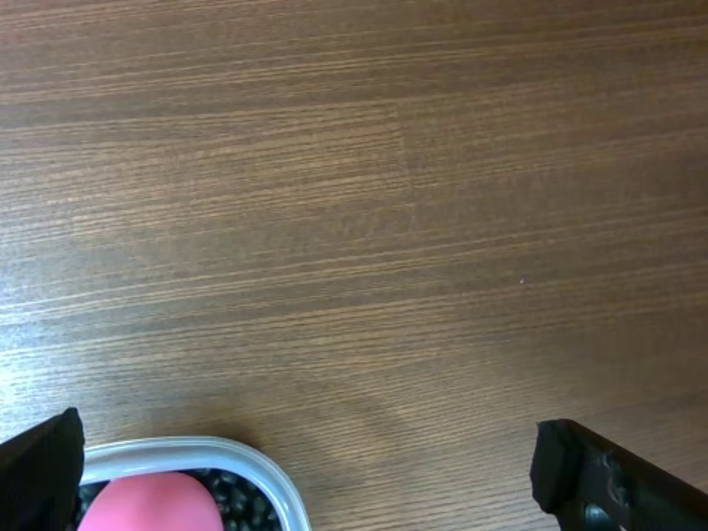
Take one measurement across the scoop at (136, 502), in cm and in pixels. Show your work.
Actual size ≈ 5.2 cm
Edge pixels: (93, 502), (215, 502)
Apparent size = 215 − 93 = 122 px
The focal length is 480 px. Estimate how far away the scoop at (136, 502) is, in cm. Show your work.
Distance from the camera = focal length × actual size ÷ apparent size = 480 × 5.2 ÷ 122 = 20.5 cm
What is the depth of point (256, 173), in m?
0.278
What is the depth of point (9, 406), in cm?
26.6
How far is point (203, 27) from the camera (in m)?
0.284
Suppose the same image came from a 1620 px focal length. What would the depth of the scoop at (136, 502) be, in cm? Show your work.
Distance from the camera = focal length × actual size ÷ apparent size = 1620 × 5.2 ÷ 122 = 69.0 cm
